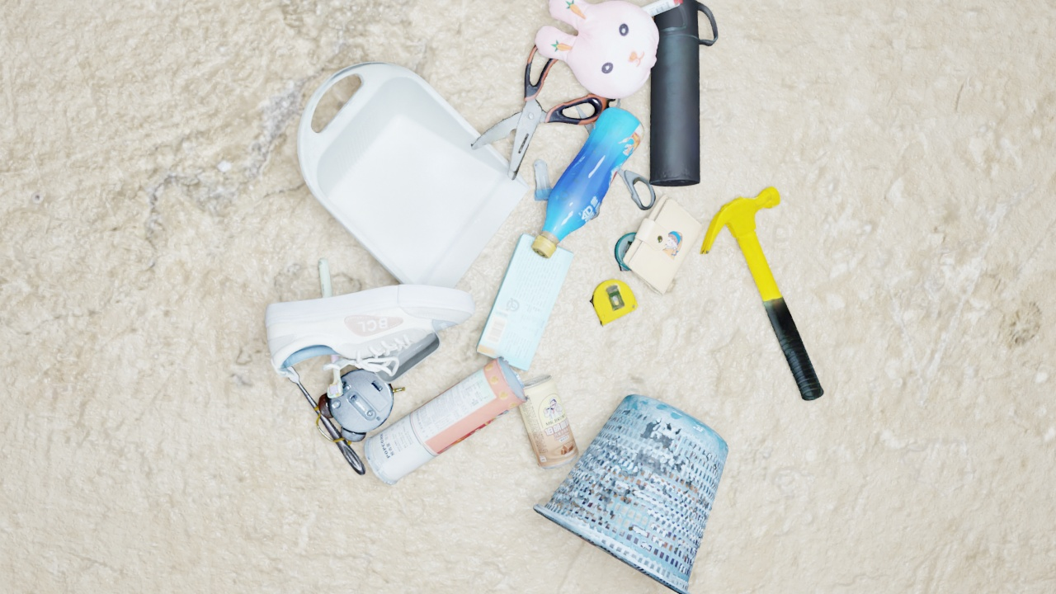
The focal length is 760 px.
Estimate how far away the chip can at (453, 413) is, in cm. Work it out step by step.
Opposite edges: (370, 467), (517, 374)
Actual span parallel to the image plane ≈ 22.6 cm
Span in the image = √((517 - 370)² + (467 - 374)²) = 174 px
Distance from the camera = focal length × actual span / span in the image = 760 × 22.6 / 174 = 98.7 cm
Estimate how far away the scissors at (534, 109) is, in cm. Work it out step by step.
Opposite edges: (550, 58), (482, 146)
Actual span parallel to the image plane ≈ 14.9 cm
Span in the image = √((550 - 482)² + (146 - 58)²) = 111 px
Distance from the camera = focal length × actual span / span in the image = 760 × 14.9 / 111 = 102.0 cm
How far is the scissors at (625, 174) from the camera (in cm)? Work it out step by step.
Opposite edges: (591, 123), (649, 209)
Actual span parallel to the image plane ≈ 14.3 cm
Span in the image = √((649 - 591)² + (209 - 123)²) = 104 px
Distance from the camera = focal length × actual span / span in the image = 760 × 14.3 / 104 = 104.5 cm
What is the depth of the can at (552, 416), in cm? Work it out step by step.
Opposite edges: (530, 379), (561, 466)
Actual span parallel to the image plane ≈ 12.4 cm
Span in the image = √((561 - 530)² + (466 - 379)²) = 92 px
Distance from the camera = focal length × actual span / span in the image = 760 × 12.4 / 92 = 102.4 cm
